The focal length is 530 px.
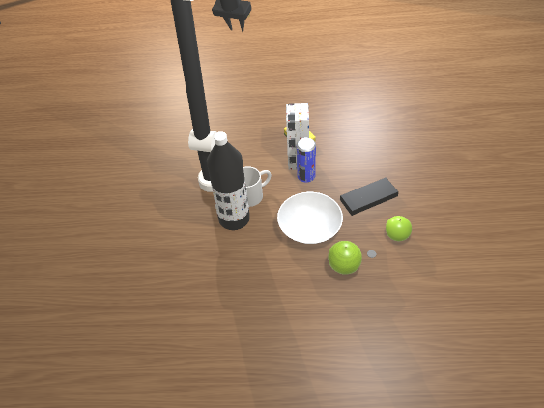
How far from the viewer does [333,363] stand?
3.916 ft

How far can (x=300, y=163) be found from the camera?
4.838 ft

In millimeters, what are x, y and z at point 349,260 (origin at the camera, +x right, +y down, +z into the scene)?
(184, 134, 1281)

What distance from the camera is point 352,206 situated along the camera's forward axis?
144.2 centimetres

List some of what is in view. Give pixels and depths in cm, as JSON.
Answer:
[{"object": "box", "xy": [296, 130], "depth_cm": 144.3}, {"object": "bottle", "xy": [228, 184], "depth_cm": 129.1}, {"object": "can", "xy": [305, 160], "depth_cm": 145.6}]

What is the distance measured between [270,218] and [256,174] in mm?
128

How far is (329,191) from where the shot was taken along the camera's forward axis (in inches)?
59.30

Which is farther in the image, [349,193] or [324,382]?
[349,193]

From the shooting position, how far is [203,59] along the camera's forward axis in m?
1.95

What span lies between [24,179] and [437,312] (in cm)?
124.8

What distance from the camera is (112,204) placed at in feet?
4.98

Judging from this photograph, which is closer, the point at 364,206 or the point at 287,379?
the point at 287,379

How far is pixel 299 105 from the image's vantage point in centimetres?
145.3

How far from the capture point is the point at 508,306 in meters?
1.26

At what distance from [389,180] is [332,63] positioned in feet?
1.89

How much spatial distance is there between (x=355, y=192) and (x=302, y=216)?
0.16 m

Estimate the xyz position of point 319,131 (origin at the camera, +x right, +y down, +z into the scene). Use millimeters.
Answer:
(148, -227, 1664)
